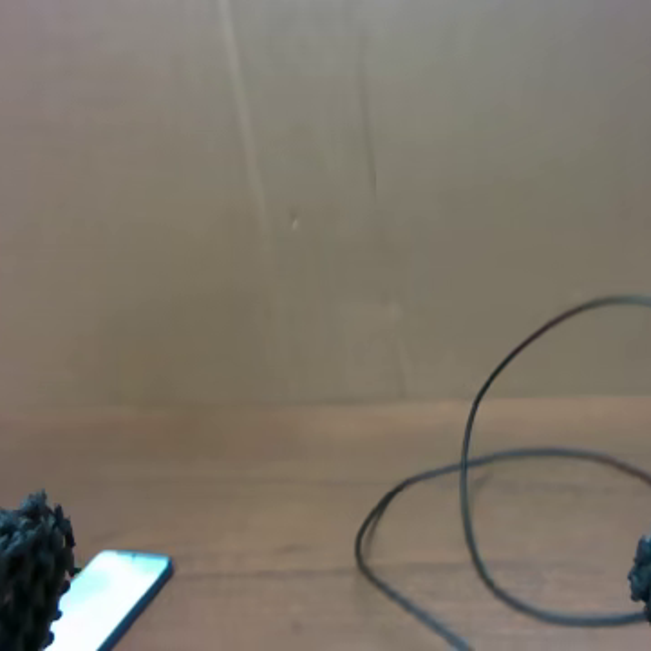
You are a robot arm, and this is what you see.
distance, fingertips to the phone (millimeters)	435
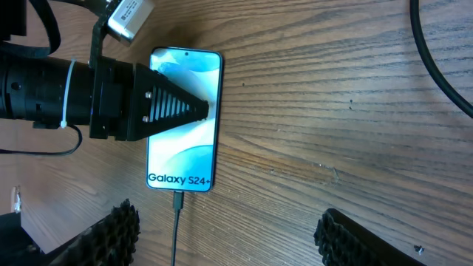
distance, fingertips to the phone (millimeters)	181
